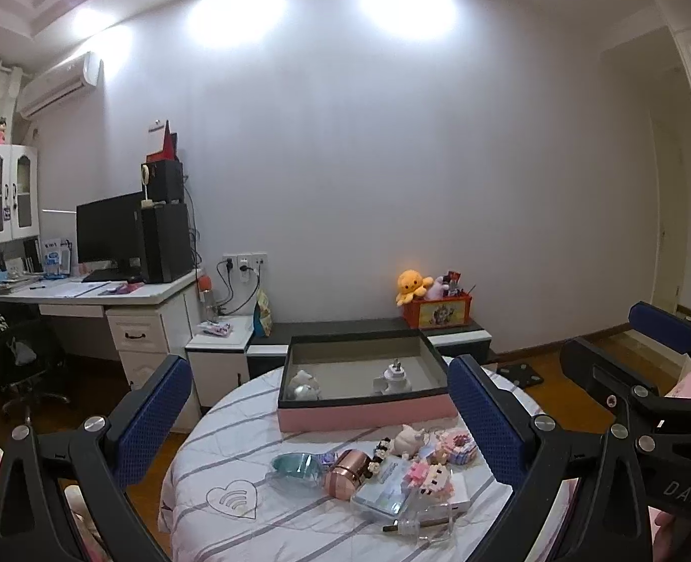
Relative to the camera, the donut-shaped block toy at (x=460, y=445) sits at a depth of 0.34 meters.
The picture puts the teal dish at (x=296, y=465) at a depth of 0.30 meters.
The z-distance from the camera to the rose-gold cylinder at (x=347, y=473) is 0.29 meters.
Between the toy crate at (x=437, y=312) and the white figurine at (x=304, y=390), the one closer to the camera is the white figurine.
The difference in camera distance, the spot at (x=444, y=59) minus the spot at (x=153, y=359), is 0.30 meters.
The spot at (x=261, y=366) is at a depth of 1.29 meters.
The z-distance from the camera to the spot at (x=254, y=501) is 0.28 meters.
The distance from the camera to the spot at (x=432, y=244) is 1.61 meters.
